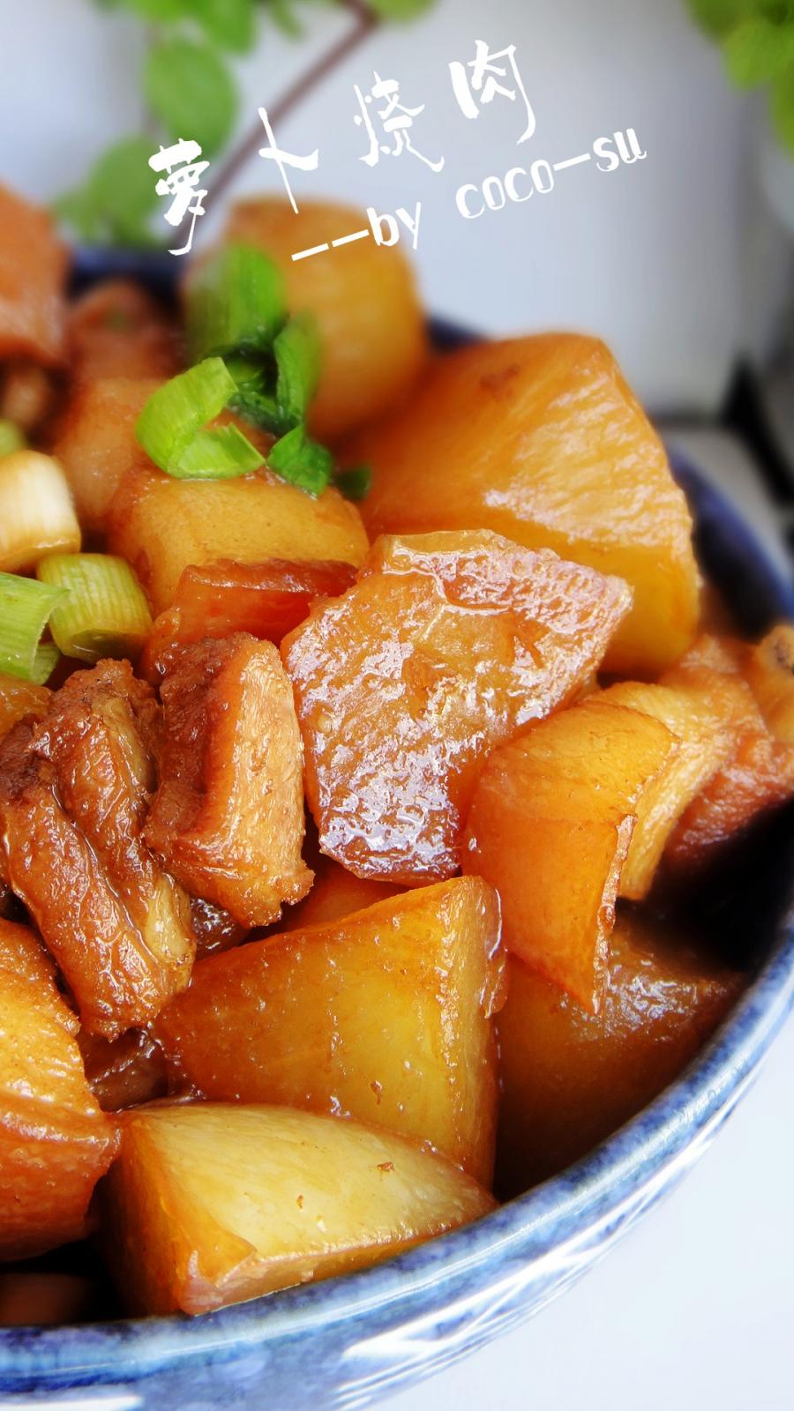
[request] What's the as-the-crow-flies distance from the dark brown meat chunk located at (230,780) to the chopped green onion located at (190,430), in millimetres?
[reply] 49 mm
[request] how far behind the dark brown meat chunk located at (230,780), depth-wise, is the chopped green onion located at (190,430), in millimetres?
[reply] 28 mm
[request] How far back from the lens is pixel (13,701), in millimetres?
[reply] 200 mm
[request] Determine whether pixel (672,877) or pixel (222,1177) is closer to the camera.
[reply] pixel (222,1177)
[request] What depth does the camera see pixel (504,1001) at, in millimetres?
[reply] 203 mm
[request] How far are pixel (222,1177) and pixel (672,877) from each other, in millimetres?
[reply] 74 mm
